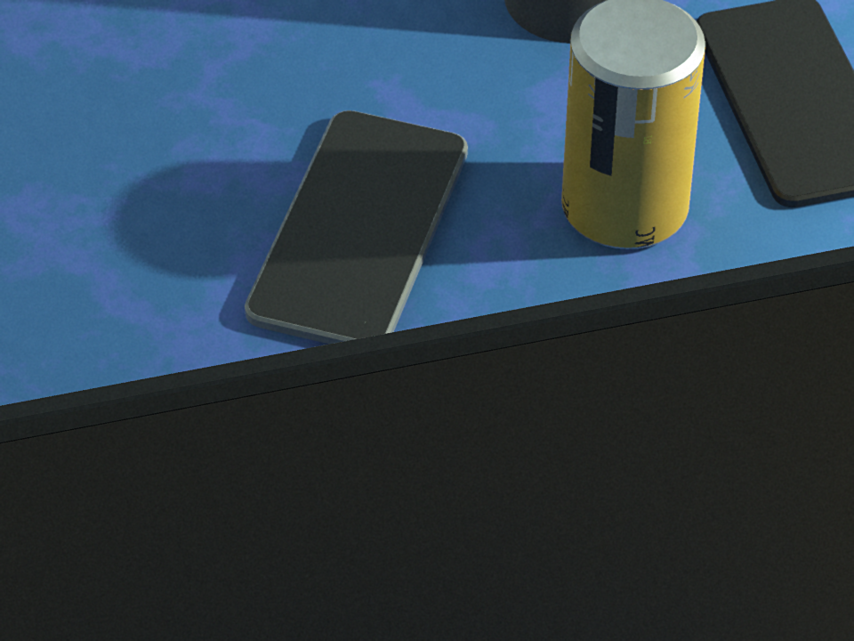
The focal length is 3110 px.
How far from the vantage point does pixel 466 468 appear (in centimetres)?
104.0

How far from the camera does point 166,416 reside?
98.1 centimetres

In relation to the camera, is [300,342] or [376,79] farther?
[376,79]

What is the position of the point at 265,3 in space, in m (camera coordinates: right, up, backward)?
(-0.089, 0.175, -1.722)

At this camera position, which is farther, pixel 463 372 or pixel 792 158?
pixel 792 158

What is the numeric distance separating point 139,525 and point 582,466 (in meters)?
0.152

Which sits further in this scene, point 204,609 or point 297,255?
point 297,255

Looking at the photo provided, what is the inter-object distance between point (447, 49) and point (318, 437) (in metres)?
0.716

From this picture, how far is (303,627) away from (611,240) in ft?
1.796

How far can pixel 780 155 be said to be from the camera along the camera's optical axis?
163.4 cm

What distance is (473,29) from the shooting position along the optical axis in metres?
1.709

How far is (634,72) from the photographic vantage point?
1511 millimetres

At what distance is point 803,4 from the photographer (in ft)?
5.617

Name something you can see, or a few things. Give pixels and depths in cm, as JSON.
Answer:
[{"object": "phone", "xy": [357, 230], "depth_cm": 159.6}]

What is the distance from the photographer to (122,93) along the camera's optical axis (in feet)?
5.491

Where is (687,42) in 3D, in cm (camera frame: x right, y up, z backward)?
(12.7, 13.6, -152.5)

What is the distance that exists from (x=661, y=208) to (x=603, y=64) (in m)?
0.098

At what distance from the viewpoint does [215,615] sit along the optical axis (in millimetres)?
1064
